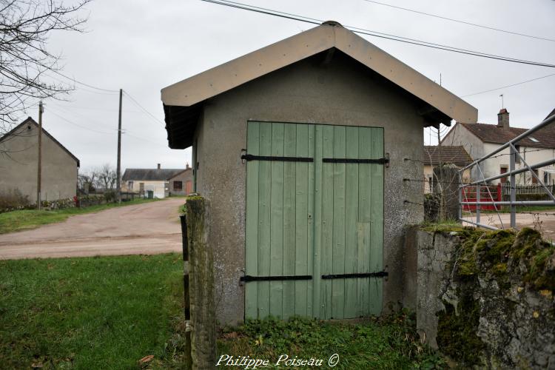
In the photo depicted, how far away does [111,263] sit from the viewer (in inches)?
329

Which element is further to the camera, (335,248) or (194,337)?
(335,248)

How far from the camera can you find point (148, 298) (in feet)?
19.8

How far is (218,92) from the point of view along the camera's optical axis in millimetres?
4289

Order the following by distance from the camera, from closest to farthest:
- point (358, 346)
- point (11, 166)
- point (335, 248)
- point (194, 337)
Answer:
1. point (194, 337)
2. point (358, 346)
3. point (335, 248)
4. point (11, 166)

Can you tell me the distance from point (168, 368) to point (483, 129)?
31284mm

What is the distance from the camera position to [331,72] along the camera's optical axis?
5047 millimetres

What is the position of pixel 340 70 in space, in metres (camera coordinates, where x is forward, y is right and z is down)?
(5.05, 0.86, -1.56)

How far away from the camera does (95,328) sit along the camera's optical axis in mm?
4910

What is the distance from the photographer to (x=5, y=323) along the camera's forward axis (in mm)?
5000

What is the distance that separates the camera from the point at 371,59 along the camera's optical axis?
4.66m

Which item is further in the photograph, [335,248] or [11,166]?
[11,166]

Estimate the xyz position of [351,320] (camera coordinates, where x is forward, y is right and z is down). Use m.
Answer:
(4.97, 1.00, 1.82)

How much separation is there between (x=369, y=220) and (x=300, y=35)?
257cm

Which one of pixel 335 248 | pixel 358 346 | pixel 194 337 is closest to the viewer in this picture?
pixel 194 337

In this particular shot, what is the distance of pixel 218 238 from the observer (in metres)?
4.63

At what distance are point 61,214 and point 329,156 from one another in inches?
777

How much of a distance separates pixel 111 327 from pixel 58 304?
1338 millimetres

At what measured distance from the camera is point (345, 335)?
14.4ft

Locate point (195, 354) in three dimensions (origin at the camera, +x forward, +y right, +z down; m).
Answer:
(3.15, -0.70, 1.44)

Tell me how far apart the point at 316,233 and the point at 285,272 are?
655 mm

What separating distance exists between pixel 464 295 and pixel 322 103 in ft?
9.38
